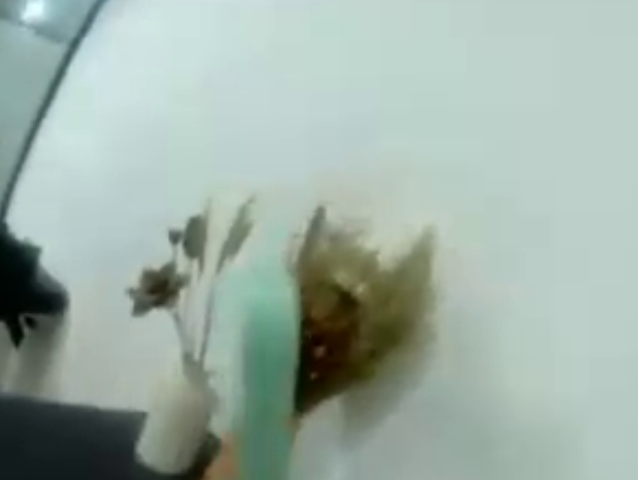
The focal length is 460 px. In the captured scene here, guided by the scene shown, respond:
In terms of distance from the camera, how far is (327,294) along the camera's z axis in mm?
506

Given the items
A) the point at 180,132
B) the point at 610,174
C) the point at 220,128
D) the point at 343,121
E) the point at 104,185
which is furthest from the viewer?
the point at 104,185

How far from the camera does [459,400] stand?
1.529ft

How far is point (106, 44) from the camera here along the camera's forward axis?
1668 mm

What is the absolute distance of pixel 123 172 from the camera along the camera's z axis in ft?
3.72

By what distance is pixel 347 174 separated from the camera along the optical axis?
0.66 meters

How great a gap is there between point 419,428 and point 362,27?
0.64m

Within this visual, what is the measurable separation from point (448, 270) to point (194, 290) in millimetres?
297

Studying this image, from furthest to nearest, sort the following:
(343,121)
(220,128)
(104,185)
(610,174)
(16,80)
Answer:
(16,80) → (104,185) → (220,128) → (343,121) → (610,174)

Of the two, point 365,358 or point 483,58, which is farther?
point 483,58

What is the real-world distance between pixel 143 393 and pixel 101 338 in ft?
0.78

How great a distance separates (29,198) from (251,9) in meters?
1.32

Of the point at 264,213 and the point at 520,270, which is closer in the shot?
the point at 520,270

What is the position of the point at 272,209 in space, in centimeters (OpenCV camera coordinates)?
(-7.2, -5.0, 73.5)

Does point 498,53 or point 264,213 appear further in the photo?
point 264,213

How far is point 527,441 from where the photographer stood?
0.41 meters

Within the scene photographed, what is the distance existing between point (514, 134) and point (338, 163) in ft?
0.86

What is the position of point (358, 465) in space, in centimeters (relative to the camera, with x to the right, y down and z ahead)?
(5.4, 26.9, 50.8)

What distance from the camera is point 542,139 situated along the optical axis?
0.50 meters

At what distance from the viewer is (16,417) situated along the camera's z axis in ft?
1.39

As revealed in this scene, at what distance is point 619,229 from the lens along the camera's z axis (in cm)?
41.4

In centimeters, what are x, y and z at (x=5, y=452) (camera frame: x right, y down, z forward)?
(-31.4, 20.5, 34.7)

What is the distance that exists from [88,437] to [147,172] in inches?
28.11
